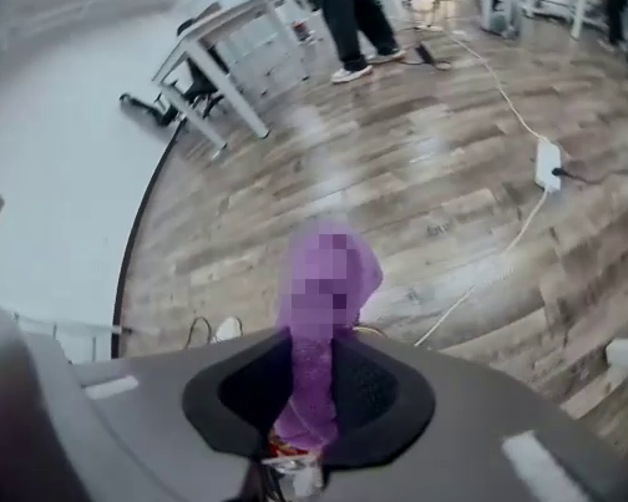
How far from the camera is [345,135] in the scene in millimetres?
782

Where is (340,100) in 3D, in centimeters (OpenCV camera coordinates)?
(15.8, -87.9, 89.7)

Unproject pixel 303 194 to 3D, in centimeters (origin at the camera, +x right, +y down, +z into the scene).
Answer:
(-4.5, -23.8, 77.1)

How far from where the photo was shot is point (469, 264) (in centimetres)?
43.4

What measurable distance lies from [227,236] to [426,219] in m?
0.884

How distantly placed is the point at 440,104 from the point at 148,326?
7.139ft

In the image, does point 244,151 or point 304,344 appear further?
point 244,151

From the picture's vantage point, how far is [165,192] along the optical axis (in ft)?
5.547

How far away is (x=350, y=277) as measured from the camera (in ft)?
0.318

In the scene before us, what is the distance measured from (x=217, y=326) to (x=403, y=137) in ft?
3.708

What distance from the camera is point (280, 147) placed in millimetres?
965

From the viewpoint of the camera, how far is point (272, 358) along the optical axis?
0.079m

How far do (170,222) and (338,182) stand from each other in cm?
145.4

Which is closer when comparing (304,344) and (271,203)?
(304,344)

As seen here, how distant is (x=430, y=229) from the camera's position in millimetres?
510

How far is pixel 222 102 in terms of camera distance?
6.166 ft

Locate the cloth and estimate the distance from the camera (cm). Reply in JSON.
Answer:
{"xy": [314, 380], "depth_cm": 9.8}

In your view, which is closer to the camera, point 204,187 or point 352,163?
point 352,163
